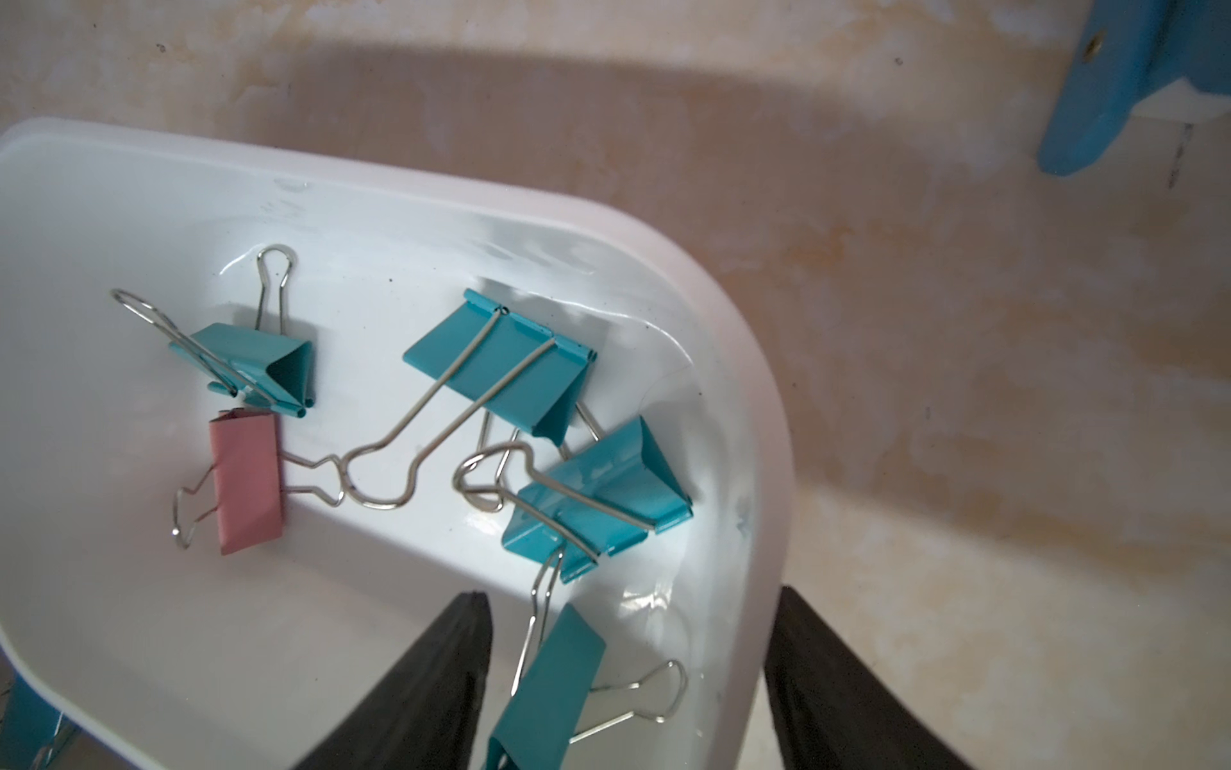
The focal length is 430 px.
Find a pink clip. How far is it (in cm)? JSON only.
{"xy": [245, 463], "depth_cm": 18.2}
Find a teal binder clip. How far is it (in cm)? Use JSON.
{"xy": [258, 364], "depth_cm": 16.9}
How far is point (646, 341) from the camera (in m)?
0.14
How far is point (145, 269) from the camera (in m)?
0.17
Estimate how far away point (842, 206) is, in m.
0.13
